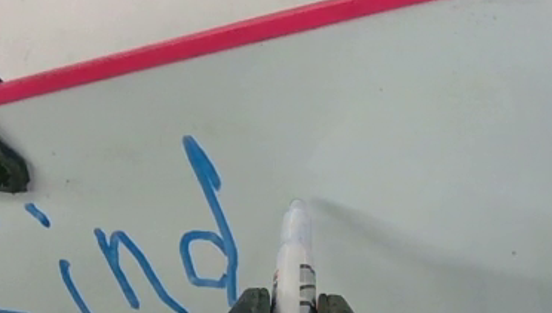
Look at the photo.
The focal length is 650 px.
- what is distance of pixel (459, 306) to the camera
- It's about 19.9 cm away.
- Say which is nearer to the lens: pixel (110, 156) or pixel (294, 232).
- Pixel (294, 232).
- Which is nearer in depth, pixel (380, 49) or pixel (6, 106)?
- Pixel (380, 49) is nearer the lens.
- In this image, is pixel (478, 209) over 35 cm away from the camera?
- no
